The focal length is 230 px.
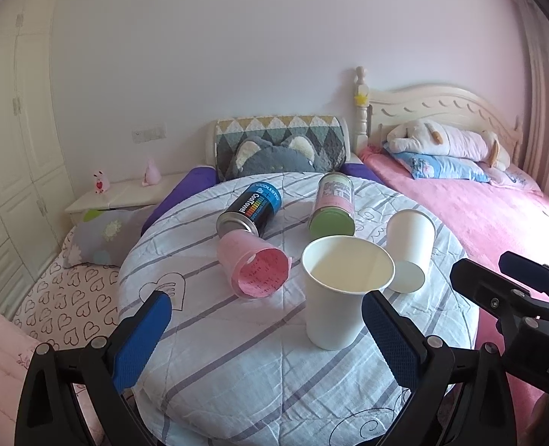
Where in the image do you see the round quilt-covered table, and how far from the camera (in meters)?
[255, 374], 0.173 meters

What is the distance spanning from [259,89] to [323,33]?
1.695ft

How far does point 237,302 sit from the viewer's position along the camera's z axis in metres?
0.25

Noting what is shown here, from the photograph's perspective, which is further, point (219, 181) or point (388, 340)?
point (219, 181)

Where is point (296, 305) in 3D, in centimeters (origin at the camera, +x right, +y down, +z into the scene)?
(2.5, 8.9, 24.1)

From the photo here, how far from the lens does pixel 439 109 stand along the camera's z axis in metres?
1.11

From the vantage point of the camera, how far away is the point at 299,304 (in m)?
0.24

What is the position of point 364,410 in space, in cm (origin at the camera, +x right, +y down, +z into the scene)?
(7.6, 15.3, 13.4)

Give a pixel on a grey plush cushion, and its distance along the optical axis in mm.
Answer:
(274,158), 1024 mm

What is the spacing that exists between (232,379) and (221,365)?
1.8cm

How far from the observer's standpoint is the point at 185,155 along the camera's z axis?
4.427ft

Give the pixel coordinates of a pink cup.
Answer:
[253, 266]

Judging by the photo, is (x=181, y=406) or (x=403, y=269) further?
(x=403, y=269)

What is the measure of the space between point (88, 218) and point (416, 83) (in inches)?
84.02

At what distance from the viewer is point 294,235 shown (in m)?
0.36

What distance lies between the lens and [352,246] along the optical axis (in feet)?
0.66

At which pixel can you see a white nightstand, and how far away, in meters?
[119, 198], 1.172 meters

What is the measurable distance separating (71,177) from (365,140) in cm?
223.4

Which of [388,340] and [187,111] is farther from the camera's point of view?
[187,111]

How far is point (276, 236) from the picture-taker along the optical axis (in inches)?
14.03

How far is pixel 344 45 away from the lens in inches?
39.42
